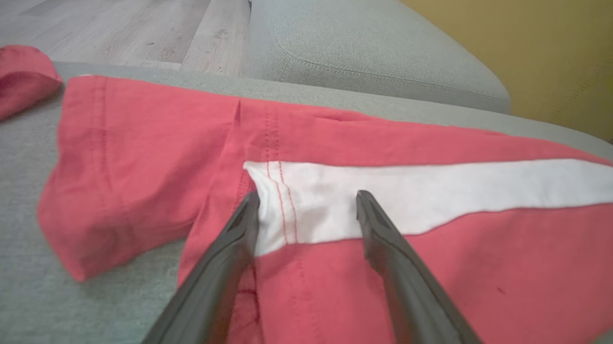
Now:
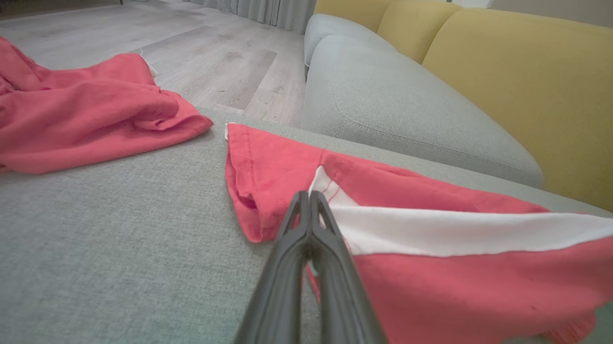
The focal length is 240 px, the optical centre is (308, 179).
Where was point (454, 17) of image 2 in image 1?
out of view
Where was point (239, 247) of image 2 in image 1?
[63, 289]
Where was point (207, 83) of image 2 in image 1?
[131, 36]
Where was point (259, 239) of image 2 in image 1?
[89, 272]
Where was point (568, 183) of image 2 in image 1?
[535, 105]
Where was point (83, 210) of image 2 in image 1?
out of view
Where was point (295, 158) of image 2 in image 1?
[184, 115]
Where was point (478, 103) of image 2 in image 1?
[442, 26]
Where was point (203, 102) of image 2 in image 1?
[129, 60]
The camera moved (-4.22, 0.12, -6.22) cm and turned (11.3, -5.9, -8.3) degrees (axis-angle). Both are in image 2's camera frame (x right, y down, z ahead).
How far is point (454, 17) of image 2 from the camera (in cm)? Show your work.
Match in image 1: out of view, so can't triangulate
Depth ≈ 116.6 cm
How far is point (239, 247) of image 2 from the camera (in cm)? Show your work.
Match in image 1: (63, 289)
Lens distortion: too large to triangulate
Depth ≈ 14.1 cm
